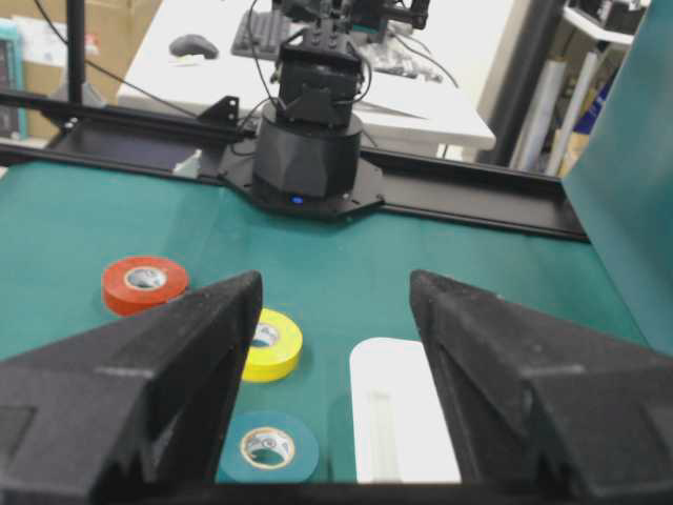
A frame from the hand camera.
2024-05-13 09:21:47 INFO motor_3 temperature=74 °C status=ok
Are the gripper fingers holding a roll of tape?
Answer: No, they are open and empty.
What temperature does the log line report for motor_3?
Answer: 74 °C
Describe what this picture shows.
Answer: Two dark gripper fingers reach over a green surface holding rolls of tape and a white rectangular object, with a black robot base and a white table holding a computer mouse and keyboard behind it.
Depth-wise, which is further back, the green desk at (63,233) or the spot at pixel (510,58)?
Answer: The spot at pixel (510,58)
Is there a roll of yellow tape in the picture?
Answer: Yes, a yellow roll of tape is lying on the green surface.
